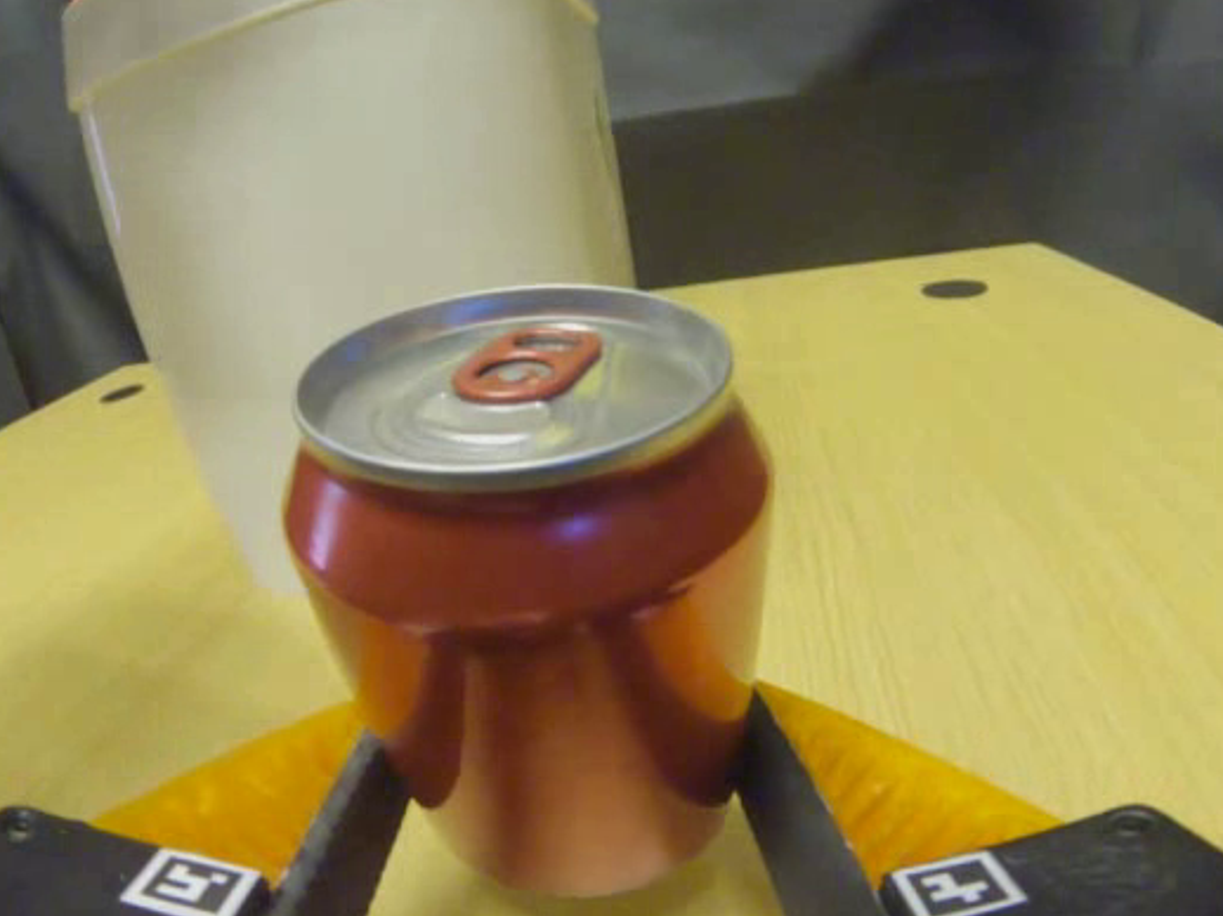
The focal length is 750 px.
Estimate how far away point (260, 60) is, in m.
0.208
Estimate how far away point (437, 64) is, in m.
0.212
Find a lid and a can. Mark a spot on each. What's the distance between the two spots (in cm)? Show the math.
Lid: pixel (515, 385), depth ≈ 8.9 cm
Can: pixel (527, 499), depth ≈ 7.7 cm
Gap in the image plane ≈ 1.3 cm
Depth gap = 8.9 - 7.7 = 1.2 cm
Distance = √(gap in the image plane² + depth gap²) = √(1.3² + 1.2²) = 1.8 cm
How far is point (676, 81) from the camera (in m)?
0.675
